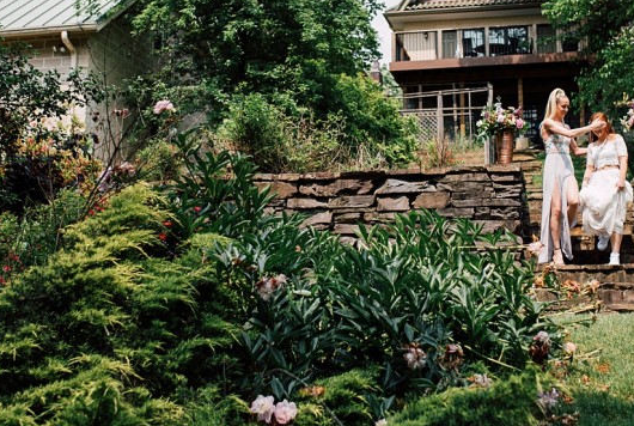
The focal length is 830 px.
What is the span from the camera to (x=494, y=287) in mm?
4623

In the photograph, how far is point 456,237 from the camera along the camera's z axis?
5155mm

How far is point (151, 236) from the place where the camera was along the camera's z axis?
147 inches

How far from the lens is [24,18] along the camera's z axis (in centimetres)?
1660

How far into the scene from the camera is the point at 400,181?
8.72 metres

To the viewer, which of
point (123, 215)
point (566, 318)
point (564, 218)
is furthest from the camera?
point (564, 218)

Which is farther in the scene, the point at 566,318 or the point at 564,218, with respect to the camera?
the point at 564,218

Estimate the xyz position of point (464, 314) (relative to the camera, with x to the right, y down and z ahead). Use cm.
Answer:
(75, 51, 418)

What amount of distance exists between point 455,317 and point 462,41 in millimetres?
22765

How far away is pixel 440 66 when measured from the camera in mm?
25132

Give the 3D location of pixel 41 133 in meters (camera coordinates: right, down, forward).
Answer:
(-3.63, -1.06, 10.99)

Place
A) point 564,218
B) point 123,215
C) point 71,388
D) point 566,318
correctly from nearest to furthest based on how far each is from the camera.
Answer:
point 71,388 → point 123,215 → point 566,318 → point 564,218

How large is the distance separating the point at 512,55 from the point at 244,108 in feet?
55.1

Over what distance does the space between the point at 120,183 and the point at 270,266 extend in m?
2.08

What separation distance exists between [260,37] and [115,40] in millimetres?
3451

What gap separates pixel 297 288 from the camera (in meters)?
4.15

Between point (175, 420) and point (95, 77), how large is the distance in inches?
341

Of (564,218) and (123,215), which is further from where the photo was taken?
(564,218)

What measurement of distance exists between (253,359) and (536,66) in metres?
22.7

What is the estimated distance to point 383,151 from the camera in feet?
33.6

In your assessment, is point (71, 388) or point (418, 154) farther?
point (418, 154)

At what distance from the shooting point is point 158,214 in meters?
3.84

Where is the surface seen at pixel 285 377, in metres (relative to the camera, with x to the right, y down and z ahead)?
(-0.14, 0.73, 3.76)
